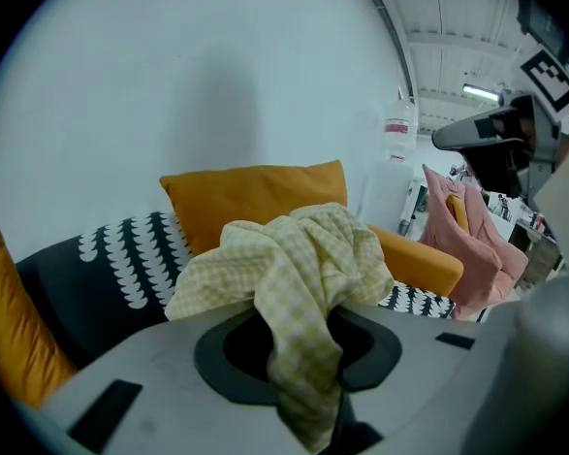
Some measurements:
> Compute the depth of the surface at (316, 189) in camera coordinates. Give it in mm.
365 millimetres.
> Report the depth value at the surface at (174, 119). Give it in mm.
231 millimetres.
> distance from camera to the surface at (405, 144)? Give it in mm.
726 millimetres.
> If you stretched a string from the surface at (316, 189) straight to the surface at (174, 119), how long would it be? Give it in mm.
373 millimetres.
> What depth does the camera see the surface at (186, 103) at? Give it in mm.
229 millimetres.
> From this vantage point, how far off is the surface at (250, 122)? Give it in mm.
346 millimetres.
> Roughly how far is the surface at (186, 103) from the surface at (169, 294) in the actual scene? Give it in mm.
426 millimetres.
> Give the 3D distance separating the surface at (250, 122) and the surface at (405, 144). Give it in mm.
1027 millimetres.
